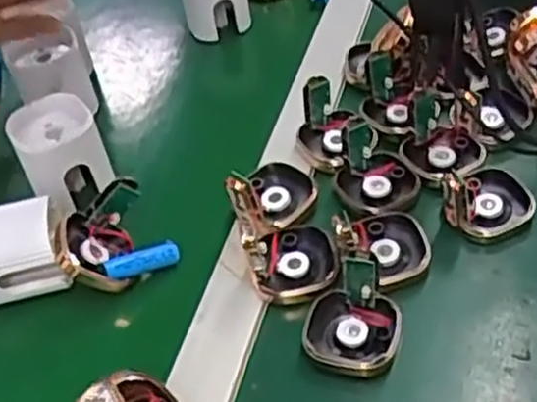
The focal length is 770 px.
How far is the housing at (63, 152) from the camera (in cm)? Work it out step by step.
Edges: (36, 100), (86, 206)
Actual size ≈ 8.4 cm
Size in the image = √((86 − 36)² + (206 − 100)²) = 117 px
Depth = focal length × actual size / size in the image = 770 × 8.4 / 117 = 55.3 cm
